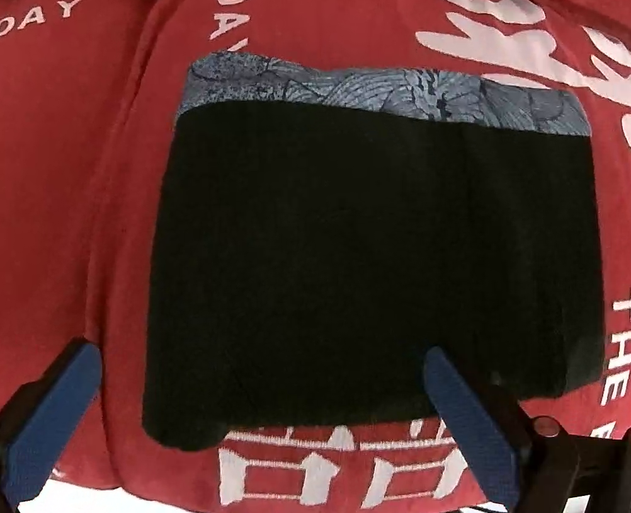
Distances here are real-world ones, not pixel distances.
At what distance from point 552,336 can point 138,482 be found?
32.6 cm

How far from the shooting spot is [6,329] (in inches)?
9.21

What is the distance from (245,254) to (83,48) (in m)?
0.28

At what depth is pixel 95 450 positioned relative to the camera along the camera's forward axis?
253 mm

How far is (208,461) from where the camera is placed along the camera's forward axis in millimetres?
249

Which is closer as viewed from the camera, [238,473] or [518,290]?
[518,290]

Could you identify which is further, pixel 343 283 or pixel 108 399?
pixel 108 399

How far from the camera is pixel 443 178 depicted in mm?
203

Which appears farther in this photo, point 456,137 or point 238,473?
point 238,473

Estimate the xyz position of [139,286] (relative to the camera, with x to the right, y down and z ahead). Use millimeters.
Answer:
(-125, 23, 258)

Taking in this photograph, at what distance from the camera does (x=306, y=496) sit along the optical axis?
0.26 metres

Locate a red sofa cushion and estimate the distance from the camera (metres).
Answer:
(5, 153), 0.245 metres

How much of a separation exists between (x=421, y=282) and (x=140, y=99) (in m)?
0.26

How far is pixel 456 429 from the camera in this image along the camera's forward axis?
0.321 ft

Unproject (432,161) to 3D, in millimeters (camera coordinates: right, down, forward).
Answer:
(66, -51, 203)

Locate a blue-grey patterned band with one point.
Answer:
(383, 96)

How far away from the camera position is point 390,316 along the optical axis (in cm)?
18.8

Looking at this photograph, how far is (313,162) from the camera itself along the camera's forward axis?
0.19 metres

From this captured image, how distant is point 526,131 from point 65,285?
0.34m
